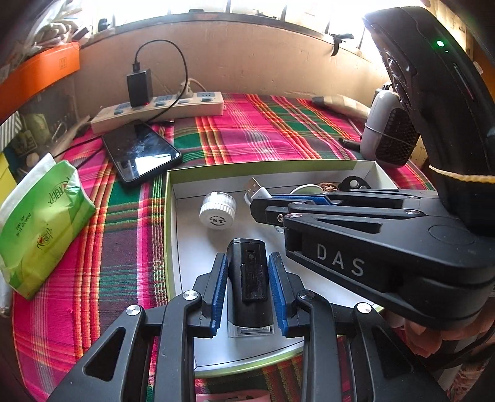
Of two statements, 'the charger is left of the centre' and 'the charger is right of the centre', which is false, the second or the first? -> the second
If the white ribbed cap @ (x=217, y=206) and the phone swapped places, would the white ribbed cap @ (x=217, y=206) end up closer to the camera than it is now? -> no
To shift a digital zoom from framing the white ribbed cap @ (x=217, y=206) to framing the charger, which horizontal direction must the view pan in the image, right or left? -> left
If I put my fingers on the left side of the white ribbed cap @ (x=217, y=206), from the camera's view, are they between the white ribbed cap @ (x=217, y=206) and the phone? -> yes
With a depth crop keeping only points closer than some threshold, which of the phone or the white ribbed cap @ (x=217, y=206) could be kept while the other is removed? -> the white ribbed cap
